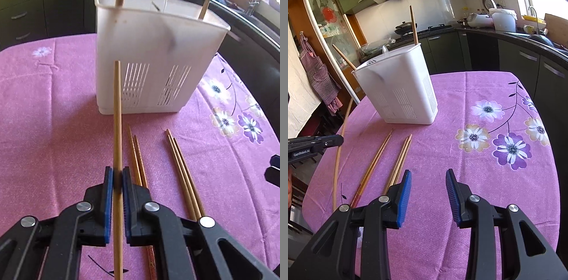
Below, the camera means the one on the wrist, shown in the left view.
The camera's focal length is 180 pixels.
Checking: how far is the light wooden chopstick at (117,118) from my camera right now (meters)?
0.140 meters
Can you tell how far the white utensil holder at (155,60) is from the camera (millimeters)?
175 millimeters
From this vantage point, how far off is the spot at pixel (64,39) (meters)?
0.332 meters
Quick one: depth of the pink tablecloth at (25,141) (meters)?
0.203 meters
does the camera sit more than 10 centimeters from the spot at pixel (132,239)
no
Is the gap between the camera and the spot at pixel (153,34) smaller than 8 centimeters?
no
